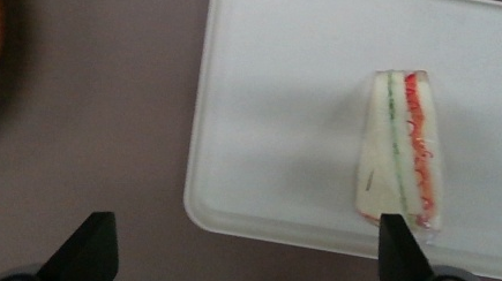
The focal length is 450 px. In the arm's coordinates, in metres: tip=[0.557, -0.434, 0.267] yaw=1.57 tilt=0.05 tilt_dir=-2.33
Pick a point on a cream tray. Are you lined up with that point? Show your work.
Cream tray: pixel (282, 82)
Spot straight below the gripper: (280, 93)
Offset right in the image ≈ 0.001 m
Offset up in the image ≈ 0.011 m
Image right, in the arm's axes = (cos(yaw), sin(yaw)) = (cos(1.57), sin(1.57)) = (0.001, 1.000)
Image up, in the arm's axes = (-sin(yaw), cos(yaw)) = (-1.000, 0.001)
Move = offset right × image right + offset up × image up = 0.001 × (0.001, 1.000) + 0.011 × (-1.000, 0.001) = (-0.011, 0.001) m
Goal = tip + move = (0.557, -0.434) + (-0.011, 0.001) = (0.546, -0.433) m
Distance to move = √((-0.011)² + 0.001²) = 0.011 m
Lined up (within 0.02 m)? 0.011 < 0.02, so yes
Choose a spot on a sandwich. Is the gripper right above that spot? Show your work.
Sandwich: pixel (405, 158)
Spot straight below the gripper: (280, 93)
Offset right in the image ≈ 0.118 m
Offset up in the image ≈ -0.063 m
Image right, in the arm's axes = (cos(yaw), sin(yaw)) = (cos(1.57), sin(1.57)) = (0.001, 1.000)
Image up, in the arm's axes = (-sin(yaw), cos(yaw)) = (-1.000, 0.001)
Move = offset right × image right + offset up × image up = 0.118 × (0.001, 1.000) + (-0.063) × (-1.000, 0.001) = (0.063, 0.118) m
Goal = tip + move = (0.557, -0.434) + (0.063, 0.118) = (0.620, -0.316) m
Distance to move = √(0.063² + 0.118²) = 0.134 m
Lined up (within 0.02 m)? 0.134 ≥ 0.02, so no
